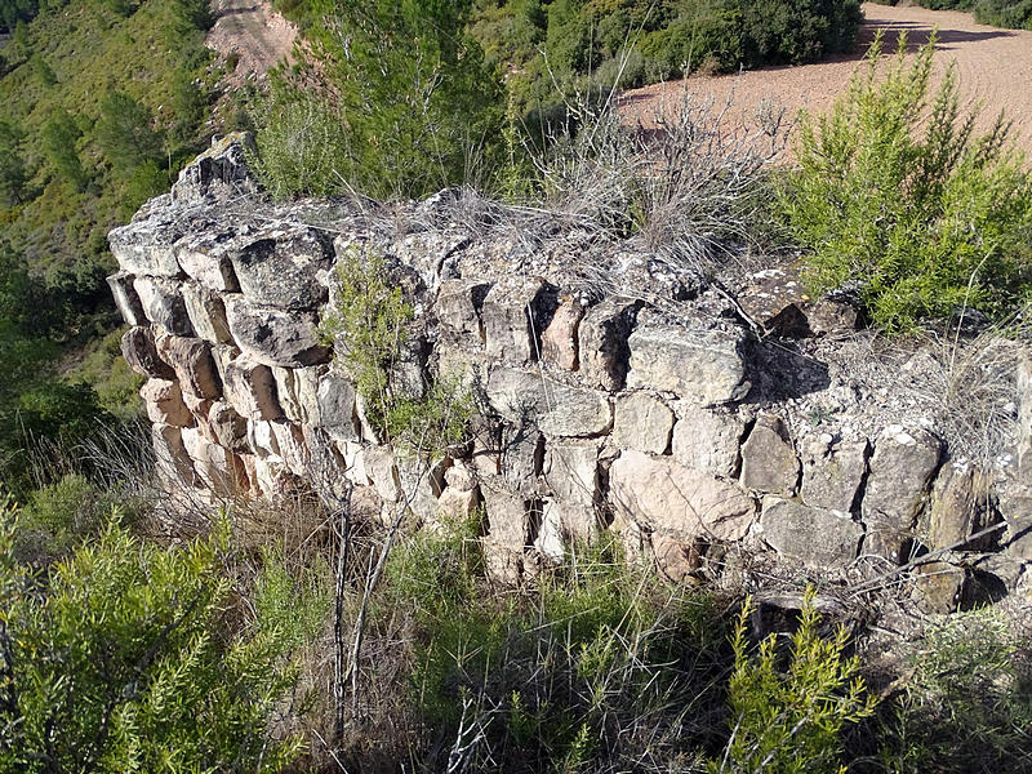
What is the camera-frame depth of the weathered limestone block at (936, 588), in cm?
248.0
